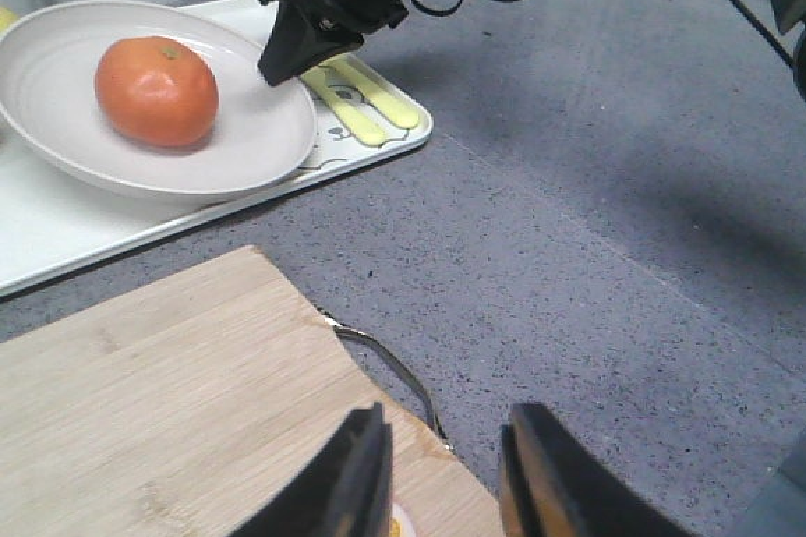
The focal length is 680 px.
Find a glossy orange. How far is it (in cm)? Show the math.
Pixel: (156, 87)
Edges: (156, 36), (156, 145)
Span in the image = 145 − 36 = 109 px
Real span ≈ 7.2 cm
Depth = focal length × real span / span in the image = 680 × 7.2 / 109 = 44.9 cm
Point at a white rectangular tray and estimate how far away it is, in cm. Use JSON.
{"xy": [63, 223], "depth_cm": 41.8}
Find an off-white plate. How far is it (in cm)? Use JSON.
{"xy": [261, 138], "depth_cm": 49.9}
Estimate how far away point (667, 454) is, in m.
0.366
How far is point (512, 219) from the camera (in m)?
0.491
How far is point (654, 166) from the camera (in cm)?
56.8
